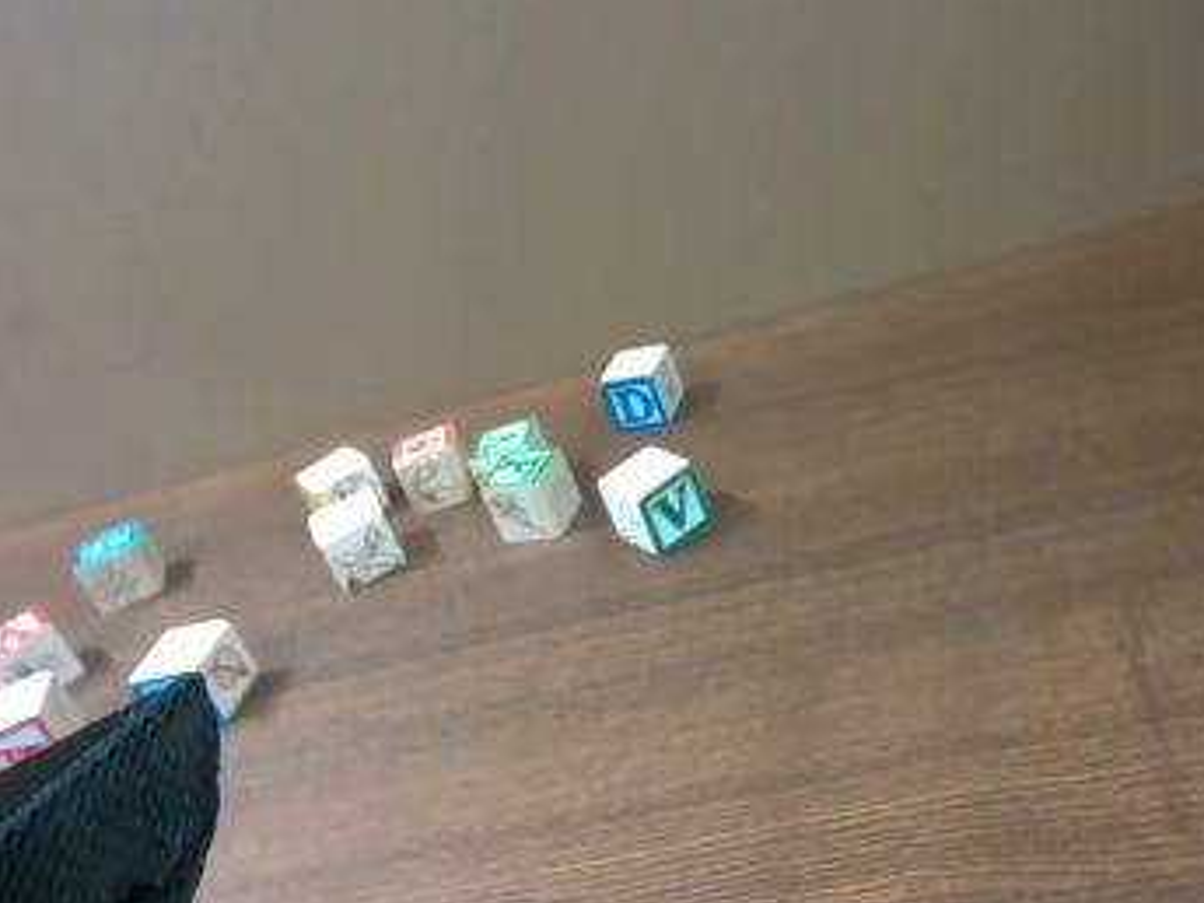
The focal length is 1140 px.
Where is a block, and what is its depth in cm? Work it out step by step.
Position in the image: (197, 649)
Edge pixels: (151, 648), (254, 681)
Span in the image = √((254 − 151)² + (681 − 648)²) = 108 px
Real span ≈ 4.1 cm
Depth = focal length × real span / span in the image = 1140 × 4.1 / 108 = 43.3 cm
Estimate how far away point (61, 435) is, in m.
0.666
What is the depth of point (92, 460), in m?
0.673
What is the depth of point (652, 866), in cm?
32.0
